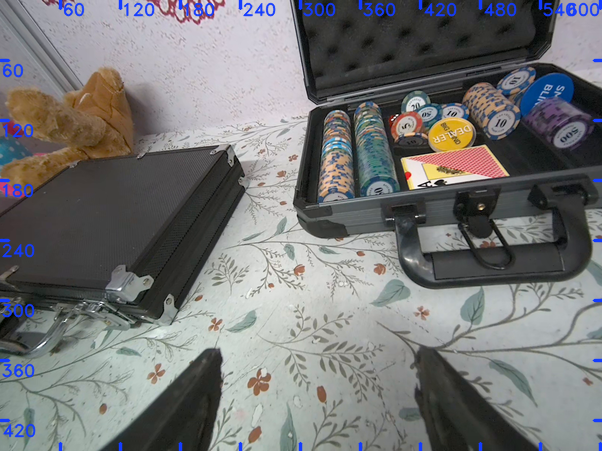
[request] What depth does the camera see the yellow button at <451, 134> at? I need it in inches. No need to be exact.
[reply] Approx. 11 in.
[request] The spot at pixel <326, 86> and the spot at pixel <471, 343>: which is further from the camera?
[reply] The spot at pixel <326, 86>.
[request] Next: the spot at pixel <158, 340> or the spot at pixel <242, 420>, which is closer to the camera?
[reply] The spot at pixel <242, 420>.
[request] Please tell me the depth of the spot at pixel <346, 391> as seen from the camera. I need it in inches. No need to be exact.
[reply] Approx. 7 in.
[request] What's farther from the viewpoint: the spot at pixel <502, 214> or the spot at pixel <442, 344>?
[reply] The spot at pixel <502, 214>.
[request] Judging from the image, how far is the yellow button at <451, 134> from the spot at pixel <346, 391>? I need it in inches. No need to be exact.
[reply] Approx. 11 in.
